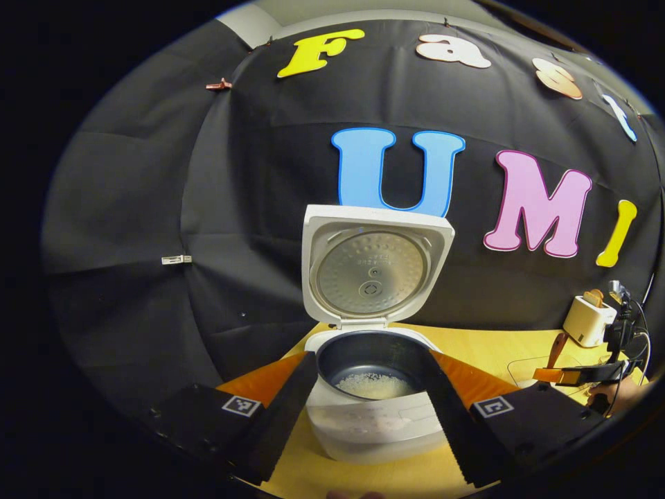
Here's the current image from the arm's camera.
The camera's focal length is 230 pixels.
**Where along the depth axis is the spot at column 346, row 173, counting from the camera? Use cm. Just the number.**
54.8

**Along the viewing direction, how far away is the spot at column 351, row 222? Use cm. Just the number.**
29.9

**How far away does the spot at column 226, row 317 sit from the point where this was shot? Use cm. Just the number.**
68.5

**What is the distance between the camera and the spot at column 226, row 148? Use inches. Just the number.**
24.6

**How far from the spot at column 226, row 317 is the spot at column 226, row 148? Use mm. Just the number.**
646

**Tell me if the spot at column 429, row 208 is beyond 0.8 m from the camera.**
Nope

